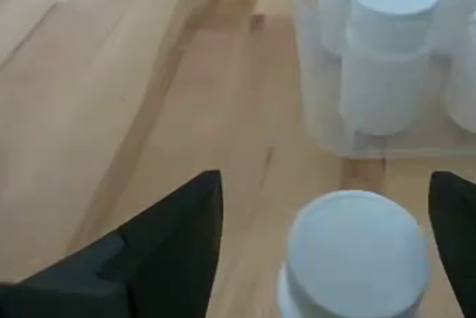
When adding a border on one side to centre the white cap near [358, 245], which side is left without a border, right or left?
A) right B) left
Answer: B)
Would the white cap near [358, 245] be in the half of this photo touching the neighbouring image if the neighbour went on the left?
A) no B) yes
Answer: A)
